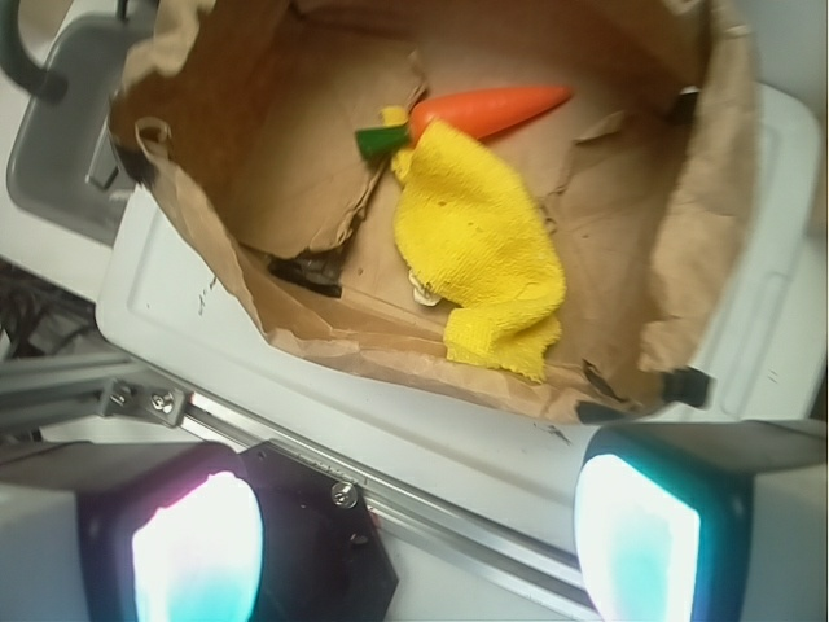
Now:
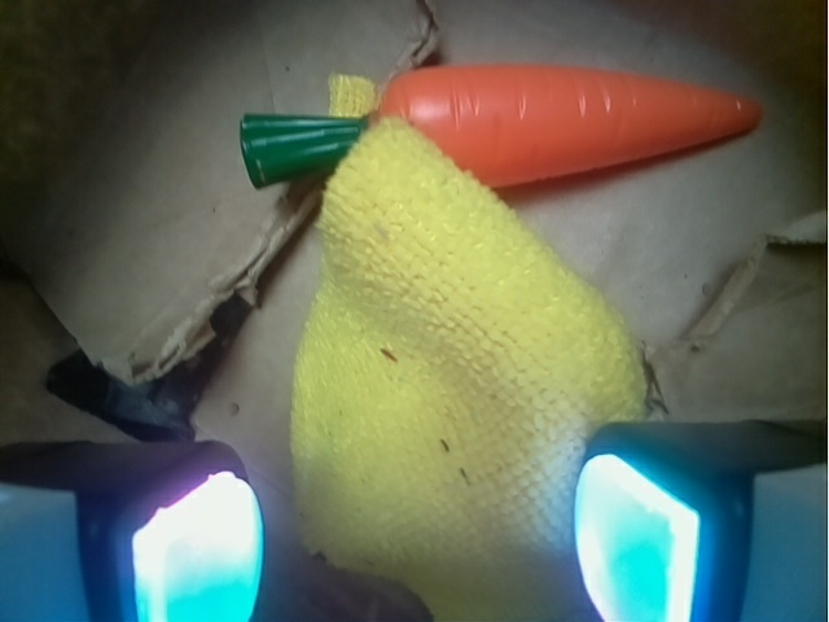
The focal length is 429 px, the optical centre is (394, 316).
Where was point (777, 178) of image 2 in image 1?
[585, 116]
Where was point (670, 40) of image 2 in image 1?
[527, 65]
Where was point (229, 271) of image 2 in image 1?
[354, 201]
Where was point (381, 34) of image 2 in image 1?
[396, 84]
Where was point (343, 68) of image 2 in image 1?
[384, 103]
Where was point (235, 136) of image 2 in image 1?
[334, 143]
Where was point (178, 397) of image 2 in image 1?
[334, 268]
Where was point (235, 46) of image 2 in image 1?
[322, 98]
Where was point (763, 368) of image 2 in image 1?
[592, 197]
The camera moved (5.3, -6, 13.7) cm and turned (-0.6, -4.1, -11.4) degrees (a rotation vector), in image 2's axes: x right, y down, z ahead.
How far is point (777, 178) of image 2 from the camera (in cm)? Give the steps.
In image 1: (585, 116)
Lens distortion: too large to triangulate
Estimated depth: about 10.5 cm
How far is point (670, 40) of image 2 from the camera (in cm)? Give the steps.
In image 1: (527, 65)
Lens distortion: too large to triangulate
Estimated depth: about 11.1 cm
